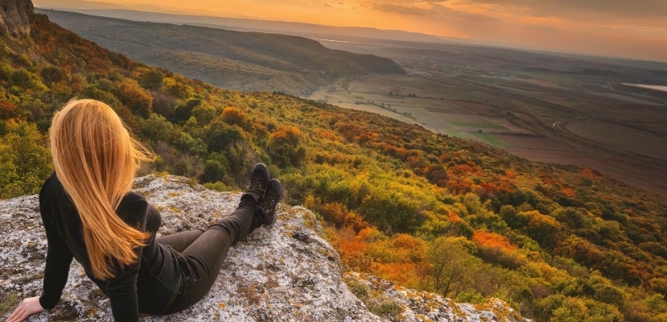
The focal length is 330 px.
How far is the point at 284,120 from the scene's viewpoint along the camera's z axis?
25.5m

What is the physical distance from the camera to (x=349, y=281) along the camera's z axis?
3922 mm

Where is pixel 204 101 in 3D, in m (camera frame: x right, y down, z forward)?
(-6.90, -3.17, 17.45)

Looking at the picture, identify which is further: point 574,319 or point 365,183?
point 365,183

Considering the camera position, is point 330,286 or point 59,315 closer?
point 59,315

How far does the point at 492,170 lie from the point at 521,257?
17.9 metres

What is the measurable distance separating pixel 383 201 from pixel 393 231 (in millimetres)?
1176

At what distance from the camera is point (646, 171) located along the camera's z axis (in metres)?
60.7

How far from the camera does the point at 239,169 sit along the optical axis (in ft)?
36.2

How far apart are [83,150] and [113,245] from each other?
49cm

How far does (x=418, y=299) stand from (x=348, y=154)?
54.8ft

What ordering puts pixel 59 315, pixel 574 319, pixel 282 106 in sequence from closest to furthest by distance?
pixel 59 315
pixel 574 319
pixel 282 106

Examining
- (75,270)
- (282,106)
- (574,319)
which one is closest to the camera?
(75,270)

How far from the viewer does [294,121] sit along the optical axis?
26406mm

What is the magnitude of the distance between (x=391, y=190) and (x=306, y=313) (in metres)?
10.8

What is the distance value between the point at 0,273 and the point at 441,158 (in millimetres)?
27228

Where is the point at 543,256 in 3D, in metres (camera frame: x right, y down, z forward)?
(8.00, 3.63, 12.41)

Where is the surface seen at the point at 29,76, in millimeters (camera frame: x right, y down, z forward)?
(-10494, -2901, 11234)

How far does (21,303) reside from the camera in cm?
221

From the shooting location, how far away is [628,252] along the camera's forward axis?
1573 centimetres

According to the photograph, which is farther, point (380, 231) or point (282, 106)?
point (282, 106)

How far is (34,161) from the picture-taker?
595 cm

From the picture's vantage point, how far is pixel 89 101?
163 centimetres
